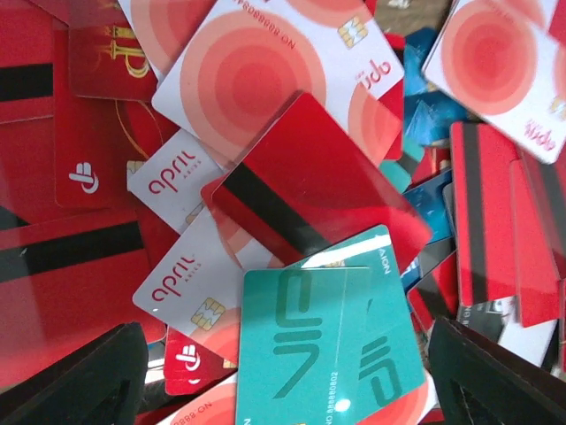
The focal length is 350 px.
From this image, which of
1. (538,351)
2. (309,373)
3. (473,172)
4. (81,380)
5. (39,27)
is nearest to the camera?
(81,380)

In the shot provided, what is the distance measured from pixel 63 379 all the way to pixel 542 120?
0.727ft

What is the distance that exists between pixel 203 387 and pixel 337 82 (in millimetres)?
132

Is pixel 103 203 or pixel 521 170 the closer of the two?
pixel 103 203

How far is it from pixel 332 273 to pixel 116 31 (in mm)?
117

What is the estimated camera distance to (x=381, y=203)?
14.5 centimetres

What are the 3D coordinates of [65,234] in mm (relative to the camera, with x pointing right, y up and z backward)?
(-79, -7, -122)

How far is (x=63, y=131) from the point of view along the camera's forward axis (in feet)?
0.386

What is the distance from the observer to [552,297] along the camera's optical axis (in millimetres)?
185

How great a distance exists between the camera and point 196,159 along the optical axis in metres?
0.123

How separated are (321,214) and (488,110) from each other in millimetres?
104

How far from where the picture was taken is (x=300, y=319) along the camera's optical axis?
139mm

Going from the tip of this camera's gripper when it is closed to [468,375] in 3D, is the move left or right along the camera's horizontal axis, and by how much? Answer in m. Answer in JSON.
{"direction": "right", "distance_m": 0.040}

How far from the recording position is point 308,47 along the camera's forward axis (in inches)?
5.16

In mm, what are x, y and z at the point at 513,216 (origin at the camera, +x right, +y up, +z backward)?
(116, 0, -175)

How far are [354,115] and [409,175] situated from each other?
3.9 cm

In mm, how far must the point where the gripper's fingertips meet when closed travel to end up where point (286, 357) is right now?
51

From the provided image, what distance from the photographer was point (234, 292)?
5.20 inches

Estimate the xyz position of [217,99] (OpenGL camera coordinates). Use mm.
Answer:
(-24, 41, -122)

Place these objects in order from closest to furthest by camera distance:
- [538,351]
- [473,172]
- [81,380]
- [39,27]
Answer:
[81,380]
[39,27]
[473,172]
[538,351]

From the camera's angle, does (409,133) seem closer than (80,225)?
No

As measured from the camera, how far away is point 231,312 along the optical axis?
13.3cm

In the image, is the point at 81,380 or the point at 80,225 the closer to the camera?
the point at 81,380

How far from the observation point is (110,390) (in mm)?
79

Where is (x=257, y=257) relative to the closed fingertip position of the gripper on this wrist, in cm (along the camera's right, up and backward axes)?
(-1.2, 1.9, -3.7)

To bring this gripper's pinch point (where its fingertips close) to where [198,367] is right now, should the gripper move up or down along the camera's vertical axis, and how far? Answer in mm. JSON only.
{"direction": "down", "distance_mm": 25}

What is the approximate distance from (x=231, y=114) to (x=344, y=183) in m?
0.051
